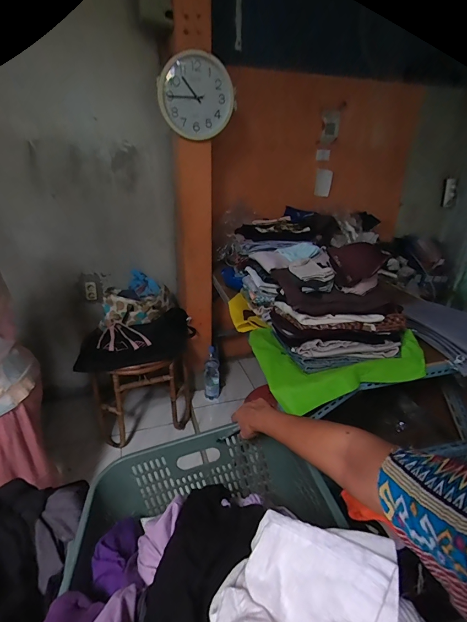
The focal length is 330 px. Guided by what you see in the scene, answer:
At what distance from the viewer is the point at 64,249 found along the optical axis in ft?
5.927

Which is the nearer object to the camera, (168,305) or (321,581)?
(321,581)

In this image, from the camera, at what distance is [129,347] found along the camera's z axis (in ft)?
5.578

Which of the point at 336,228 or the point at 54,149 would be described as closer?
the point at 54,149

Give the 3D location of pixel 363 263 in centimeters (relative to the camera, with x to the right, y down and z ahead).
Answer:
(34.0, -12.5, 87.7)

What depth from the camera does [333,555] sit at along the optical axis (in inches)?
13.68

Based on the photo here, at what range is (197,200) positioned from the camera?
5.483 feet

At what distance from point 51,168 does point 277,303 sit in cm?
137.9

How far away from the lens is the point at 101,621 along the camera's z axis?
0.410 meters

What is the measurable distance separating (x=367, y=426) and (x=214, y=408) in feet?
2.835

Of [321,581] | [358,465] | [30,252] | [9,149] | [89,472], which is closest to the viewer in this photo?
[321,581]

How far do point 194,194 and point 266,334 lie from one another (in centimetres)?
89.6

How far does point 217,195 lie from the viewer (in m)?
1.851

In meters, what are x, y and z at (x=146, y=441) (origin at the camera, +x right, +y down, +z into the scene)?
(-0.474, 0.715, 1.830)

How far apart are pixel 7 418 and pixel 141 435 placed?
0.938 metres

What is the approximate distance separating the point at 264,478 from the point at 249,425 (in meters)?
0.215

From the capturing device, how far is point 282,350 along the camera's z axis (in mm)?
1047

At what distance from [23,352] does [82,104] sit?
1223 millimetres

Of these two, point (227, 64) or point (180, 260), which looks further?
point (227, 64)

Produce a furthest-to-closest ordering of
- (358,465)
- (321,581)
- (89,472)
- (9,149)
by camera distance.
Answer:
1. (89,472)
2. (9,149)
3. (358,465)
4. (321,581)

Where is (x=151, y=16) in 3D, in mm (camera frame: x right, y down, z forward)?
(-364, -1302, 1477)

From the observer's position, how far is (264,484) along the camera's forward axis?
2.459ft

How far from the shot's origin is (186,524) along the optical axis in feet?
1.607
